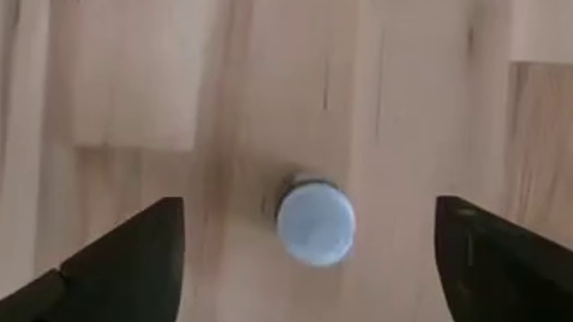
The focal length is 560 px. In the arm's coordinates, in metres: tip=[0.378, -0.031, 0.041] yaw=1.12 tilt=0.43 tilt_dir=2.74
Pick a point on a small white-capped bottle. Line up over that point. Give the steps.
Small white-capped bottle: at (316, 221)
Going straight down, the gripper lands at: (306, 211)
Error right in the image ≈ 0.002 m
Error up in the image ≈ -0.002 m
Image right, in the arm's axes = (cos(yaw), sin(yaw)) = (cos(1.12), sin(1.12)) = (0.436, 0.900)
Image up, in the arm's axes = (-sin(yaw), cos(yaw)) = (-0.900, 0.436)
Move = error right × image right + error up × image up = 0.002 × (0.436, 0.900) + (-0.002) × (-0.900, 0.436) = (0.003, 0.001) m
Target = tip + move = (0.378, -0.031) + (0.003, 0.001) = (0.381, -0.030) m
Distance to move = √(0.003² + 0.001²) = 0.003 m
Lined up to begin with (within 0.02 m)? 0.003 < 0.02, so yes
